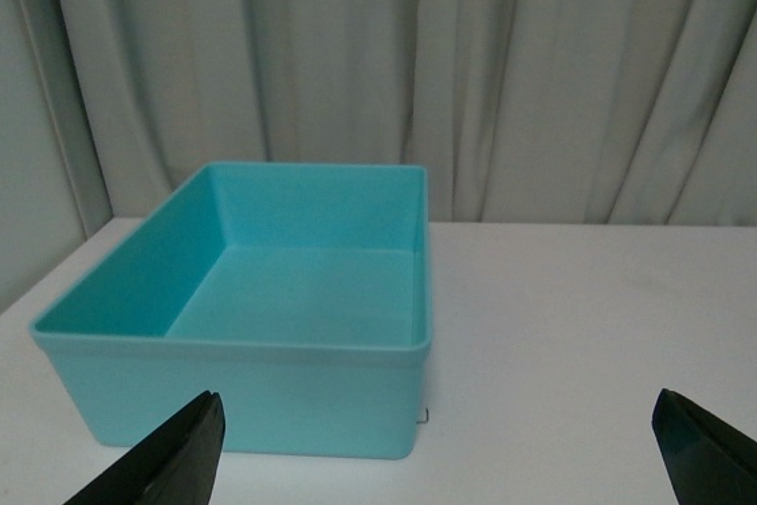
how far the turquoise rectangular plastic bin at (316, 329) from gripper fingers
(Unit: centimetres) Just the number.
41
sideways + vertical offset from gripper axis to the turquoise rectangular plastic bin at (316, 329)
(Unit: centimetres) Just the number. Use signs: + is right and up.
[-7, -22]
